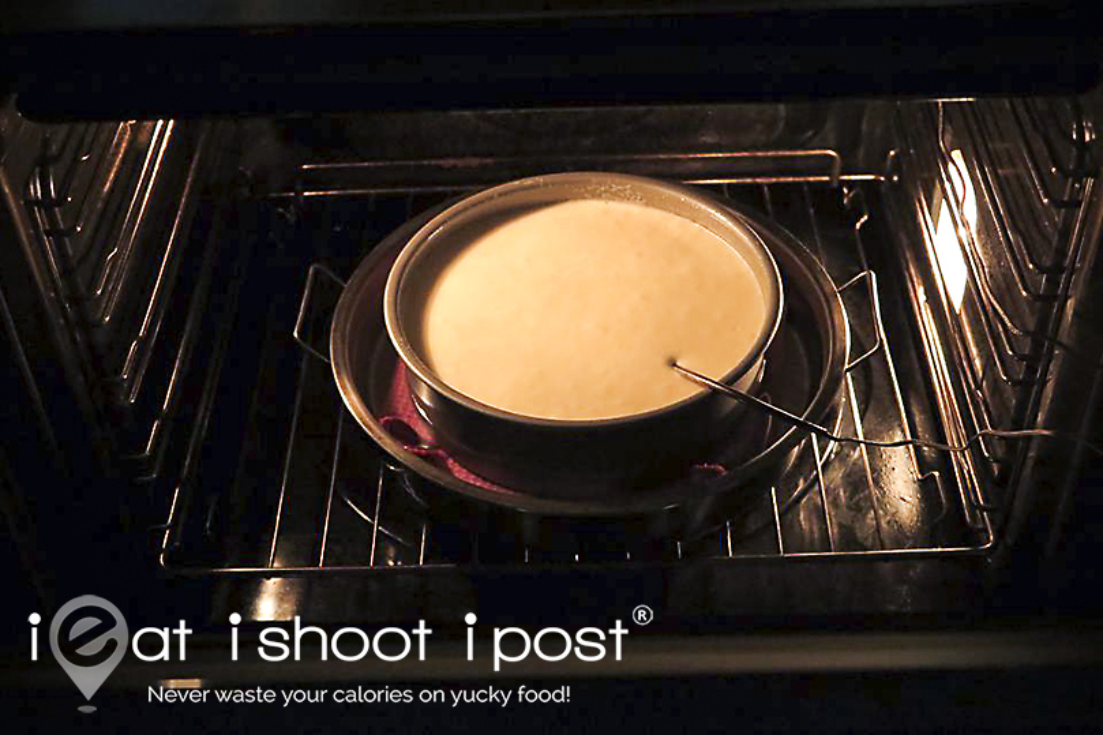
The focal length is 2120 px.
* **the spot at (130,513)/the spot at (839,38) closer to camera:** The spot at (839,38)
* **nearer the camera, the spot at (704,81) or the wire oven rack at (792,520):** The spot at (704,81)
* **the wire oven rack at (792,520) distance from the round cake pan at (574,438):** 17.2 cm
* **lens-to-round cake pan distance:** 116.9 cm
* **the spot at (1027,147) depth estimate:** 118.2 cm
